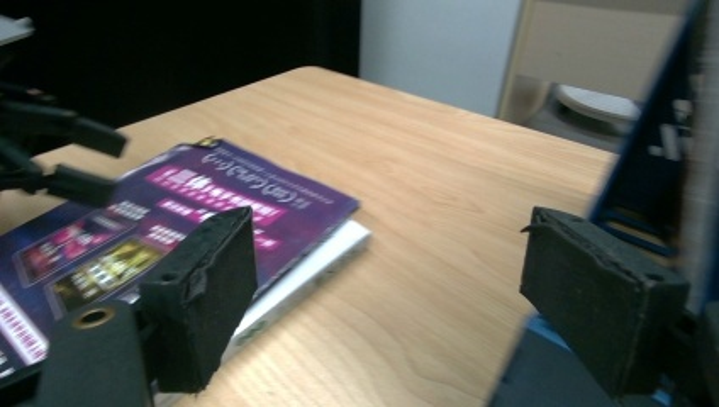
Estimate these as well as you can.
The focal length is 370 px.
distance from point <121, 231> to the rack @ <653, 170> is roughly 387mm
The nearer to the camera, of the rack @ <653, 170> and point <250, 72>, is the rack @ <653, 170>.
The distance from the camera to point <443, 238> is 290mm.
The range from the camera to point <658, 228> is 282mm.
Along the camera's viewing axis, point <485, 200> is 325mm out.
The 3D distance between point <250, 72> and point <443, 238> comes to 1529mm.
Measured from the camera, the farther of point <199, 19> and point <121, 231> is point <199, 19>.
